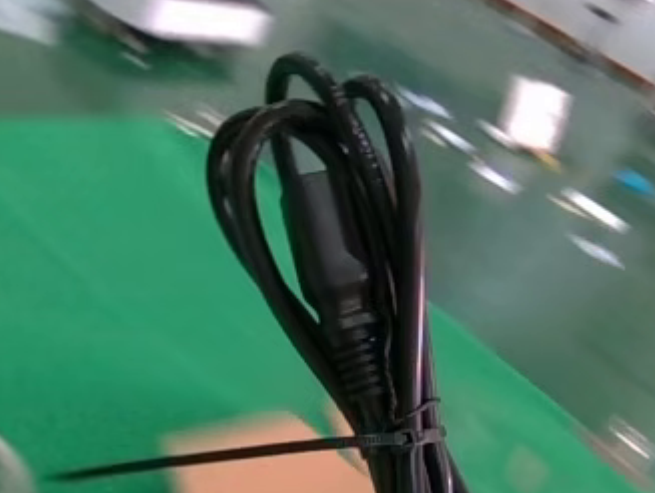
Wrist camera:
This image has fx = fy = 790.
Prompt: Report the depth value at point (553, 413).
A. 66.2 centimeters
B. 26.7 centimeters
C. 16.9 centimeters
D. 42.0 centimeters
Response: A. 66.2 centimeters

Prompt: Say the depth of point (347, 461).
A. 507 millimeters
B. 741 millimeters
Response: A. 507 millimeters

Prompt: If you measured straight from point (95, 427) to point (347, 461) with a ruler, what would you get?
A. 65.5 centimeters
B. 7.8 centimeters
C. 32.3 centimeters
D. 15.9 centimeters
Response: D. 15.9 centimeters

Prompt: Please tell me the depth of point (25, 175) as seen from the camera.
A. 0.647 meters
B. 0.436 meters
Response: A. 0.647 meters

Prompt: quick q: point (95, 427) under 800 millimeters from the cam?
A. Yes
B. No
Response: A. Yes

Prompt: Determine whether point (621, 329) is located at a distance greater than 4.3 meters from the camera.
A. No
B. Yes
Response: A. No

